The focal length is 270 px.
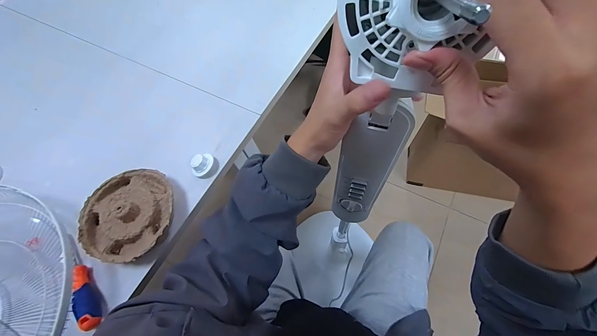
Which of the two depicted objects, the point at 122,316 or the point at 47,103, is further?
the point at 47,103

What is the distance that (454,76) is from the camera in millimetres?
169

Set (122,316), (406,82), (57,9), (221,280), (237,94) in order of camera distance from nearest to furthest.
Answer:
(406,82) → (122,316) → (221,280) → (57,9) → (237,94)

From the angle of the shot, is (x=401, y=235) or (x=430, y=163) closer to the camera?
(x=401, y=235)

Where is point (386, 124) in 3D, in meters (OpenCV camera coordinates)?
(0.093, -0.045, 0.280)

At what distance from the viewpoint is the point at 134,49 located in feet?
4.471

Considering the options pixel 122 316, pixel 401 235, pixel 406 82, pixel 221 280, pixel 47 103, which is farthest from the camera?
pixel 47 103

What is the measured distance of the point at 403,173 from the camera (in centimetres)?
132.7

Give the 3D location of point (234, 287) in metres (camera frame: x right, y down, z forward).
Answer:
(-0.083, 0.155, 0.346)

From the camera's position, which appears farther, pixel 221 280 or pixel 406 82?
pixel 221 280

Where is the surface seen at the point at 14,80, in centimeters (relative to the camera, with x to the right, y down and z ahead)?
(-109.8, -33.7, 103.2)

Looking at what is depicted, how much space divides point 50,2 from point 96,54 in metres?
0.252

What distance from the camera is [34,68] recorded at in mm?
1086

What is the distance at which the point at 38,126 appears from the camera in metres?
1.253

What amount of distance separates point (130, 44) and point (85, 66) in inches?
8.90

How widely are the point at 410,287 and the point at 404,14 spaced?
1.968 ft

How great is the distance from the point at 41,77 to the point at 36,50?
10.9 cm

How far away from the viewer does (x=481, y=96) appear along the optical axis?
16.3cm

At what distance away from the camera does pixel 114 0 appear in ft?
3.865

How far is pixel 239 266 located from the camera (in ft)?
1.128

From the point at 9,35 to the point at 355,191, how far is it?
1.342 metres

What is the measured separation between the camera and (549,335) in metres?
0.237

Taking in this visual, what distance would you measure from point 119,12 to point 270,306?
4.587 feet
